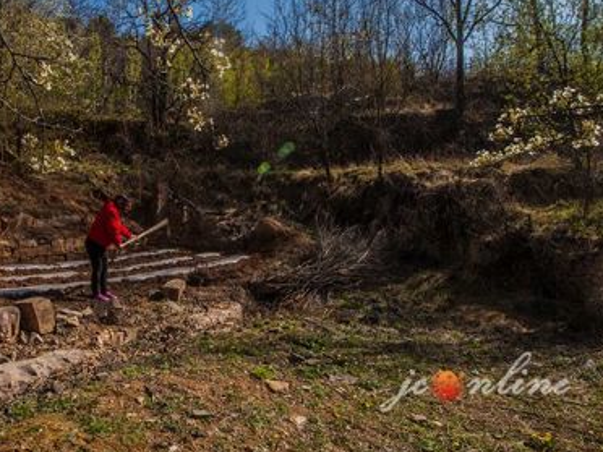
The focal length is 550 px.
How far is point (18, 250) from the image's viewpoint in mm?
10749

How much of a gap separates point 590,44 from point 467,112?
647 cm

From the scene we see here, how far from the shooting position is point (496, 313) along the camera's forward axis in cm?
906

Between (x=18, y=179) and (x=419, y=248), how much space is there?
10004 mm

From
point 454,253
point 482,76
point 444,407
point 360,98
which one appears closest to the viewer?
point 444,407

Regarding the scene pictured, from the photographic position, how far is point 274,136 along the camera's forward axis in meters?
19.6

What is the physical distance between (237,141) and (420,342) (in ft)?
45.4

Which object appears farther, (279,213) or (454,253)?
(279,213)

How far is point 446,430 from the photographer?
4.81 metres

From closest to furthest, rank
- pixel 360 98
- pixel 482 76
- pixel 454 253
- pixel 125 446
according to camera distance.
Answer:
pixel 125 446
pixel 454 253
pixel 360 98
pixel 482 76

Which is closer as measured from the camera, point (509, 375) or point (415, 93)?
point (509, 375)

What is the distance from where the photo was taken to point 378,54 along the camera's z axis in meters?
19.0

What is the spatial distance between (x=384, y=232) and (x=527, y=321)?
12.6 feet

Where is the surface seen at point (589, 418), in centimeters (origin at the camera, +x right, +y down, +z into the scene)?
(248, 168, 533)

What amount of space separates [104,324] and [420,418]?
366 centimetres

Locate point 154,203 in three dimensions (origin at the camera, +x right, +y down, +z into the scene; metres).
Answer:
(-4.12, -0.64, 14.97)

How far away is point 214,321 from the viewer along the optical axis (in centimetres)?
715

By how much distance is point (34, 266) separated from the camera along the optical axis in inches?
387

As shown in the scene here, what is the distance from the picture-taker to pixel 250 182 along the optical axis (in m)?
17.2

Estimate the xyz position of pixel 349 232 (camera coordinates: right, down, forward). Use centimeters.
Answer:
(86, 11, 1062)

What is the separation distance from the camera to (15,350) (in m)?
5.23

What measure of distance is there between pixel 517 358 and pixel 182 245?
345 inches

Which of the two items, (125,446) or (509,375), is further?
(509,375)
